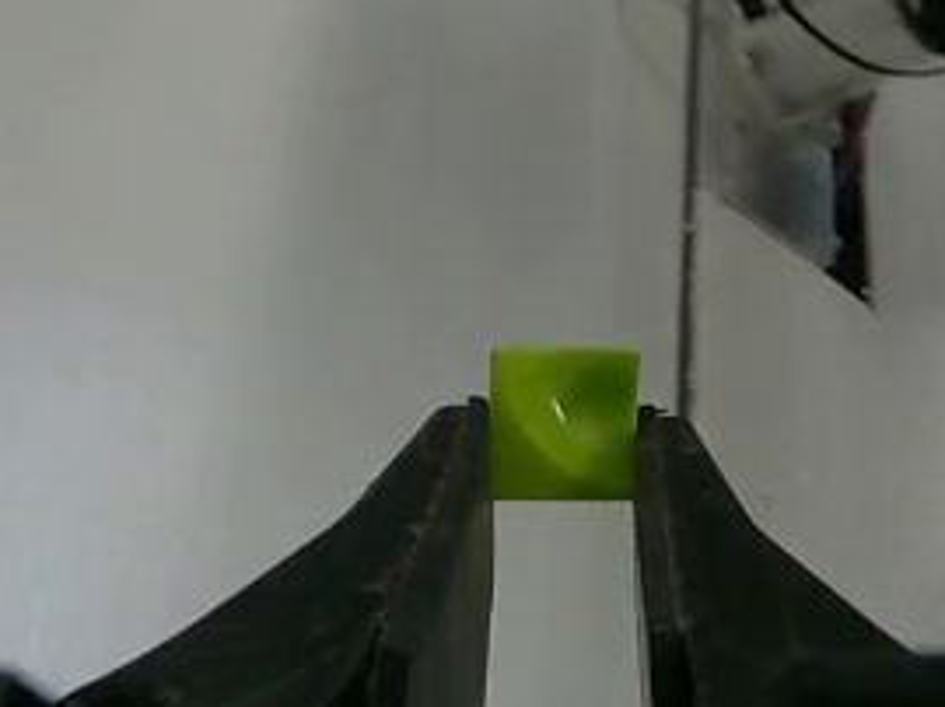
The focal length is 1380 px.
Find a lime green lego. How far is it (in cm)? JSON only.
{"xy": [561, 400], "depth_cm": 14.4}
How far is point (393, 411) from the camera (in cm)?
40.3
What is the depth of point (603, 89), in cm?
53.9
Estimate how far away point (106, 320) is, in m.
0.34
